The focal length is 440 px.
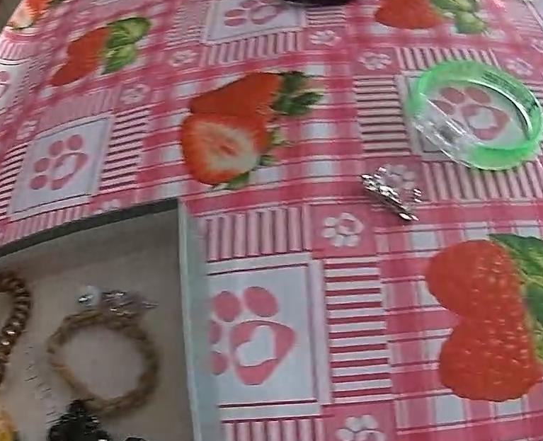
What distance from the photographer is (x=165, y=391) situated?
0.177 m

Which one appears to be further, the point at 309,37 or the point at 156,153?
the point at 309,37

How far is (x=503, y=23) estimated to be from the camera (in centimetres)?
27.5

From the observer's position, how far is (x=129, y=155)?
0.257 meters

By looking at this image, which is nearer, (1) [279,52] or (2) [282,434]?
(2) [282,434]

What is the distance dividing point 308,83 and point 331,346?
0.522 ft

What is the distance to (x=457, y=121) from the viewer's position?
0.230 m

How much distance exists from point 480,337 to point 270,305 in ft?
0.311

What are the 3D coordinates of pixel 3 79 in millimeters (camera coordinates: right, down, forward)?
(-258, -148, 349)

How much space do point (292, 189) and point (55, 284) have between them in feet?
0.442

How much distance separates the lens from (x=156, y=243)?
20.5 centimetres

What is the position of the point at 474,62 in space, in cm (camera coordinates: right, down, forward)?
(11.6, -10.1, 23.2)

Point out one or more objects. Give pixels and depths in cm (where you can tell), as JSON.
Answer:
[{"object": "green bangle", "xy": [473, 113]}, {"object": "white tray", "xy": [194, 329], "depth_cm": 16.2}, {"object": "small silver brooch", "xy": [392, 195], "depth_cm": 20.6}, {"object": "braided rope bracelet", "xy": [102, 357]}]

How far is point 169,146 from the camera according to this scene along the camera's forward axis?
0.828 feet

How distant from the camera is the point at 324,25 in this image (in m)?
0.290

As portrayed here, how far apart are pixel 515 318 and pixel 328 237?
0.095m

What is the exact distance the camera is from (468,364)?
16.3 cm

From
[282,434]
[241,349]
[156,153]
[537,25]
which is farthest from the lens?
[537,25]
